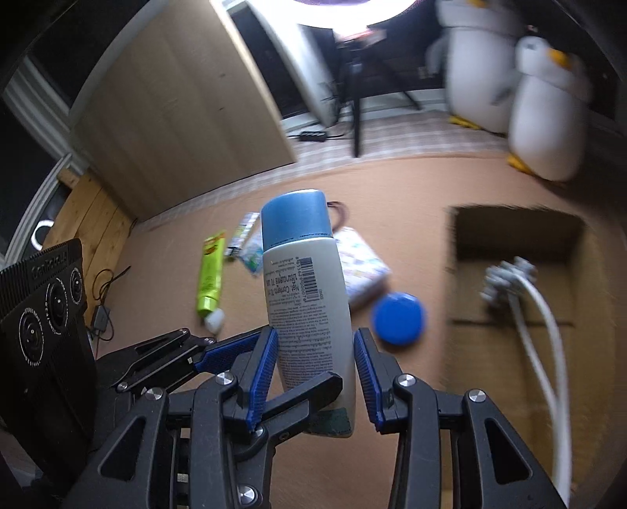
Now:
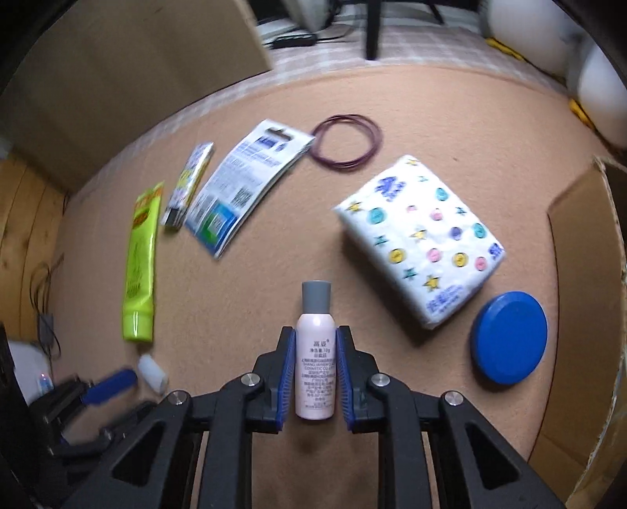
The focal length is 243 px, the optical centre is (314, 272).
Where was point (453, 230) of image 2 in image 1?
[356, 261]
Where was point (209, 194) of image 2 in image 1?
[254, 242]
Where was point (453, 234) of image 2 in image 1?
[356, 262]
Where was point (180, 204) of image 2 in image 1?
[237, 246]
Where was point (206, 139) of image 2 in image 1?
[253, 208]
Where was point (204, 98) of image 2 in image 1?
[252, 176]
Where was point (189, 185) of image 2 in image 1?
[242, 235]
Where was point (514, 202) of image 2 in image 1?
[418, 245]
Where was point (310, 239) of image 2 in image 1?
hidden
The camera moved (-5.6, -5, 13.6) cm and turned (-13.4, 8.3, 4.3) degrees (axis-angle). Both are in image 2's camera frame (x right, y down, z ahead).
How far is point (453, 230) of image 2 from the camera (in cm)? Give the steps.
Match in image 1: (356, 261)
Lens distortion: too large to triangulate
Depth by eye ≈ 9.6 cm
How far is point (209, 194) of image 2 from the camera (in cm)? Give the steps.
Match in image 1: (254, 242)
Lens distortion: too large to triangulate
Depth by eye ≈ 16.9 cm
